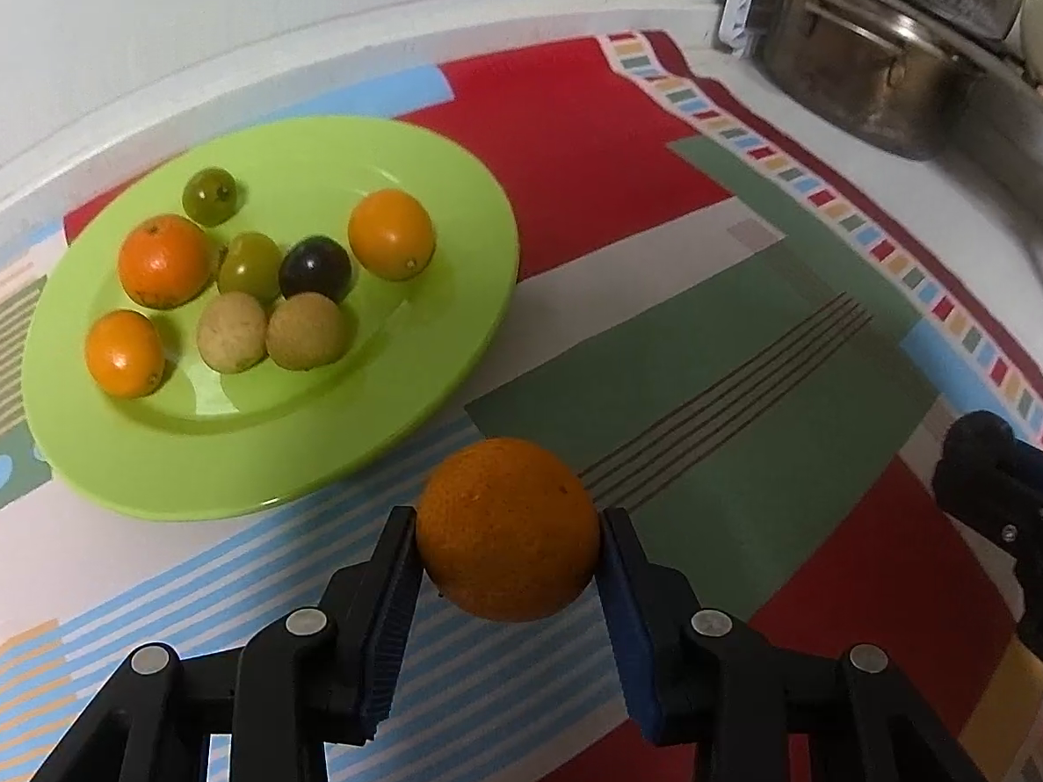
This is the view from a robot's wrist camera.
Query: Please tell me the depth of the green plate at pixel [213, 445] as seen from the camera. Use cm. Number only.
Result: 15.2
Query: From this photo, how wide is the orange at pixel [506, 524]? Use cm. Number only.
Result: 3.5
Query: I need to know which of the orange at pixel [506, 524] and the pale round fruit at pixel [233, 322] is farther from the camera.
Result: pale round fruit
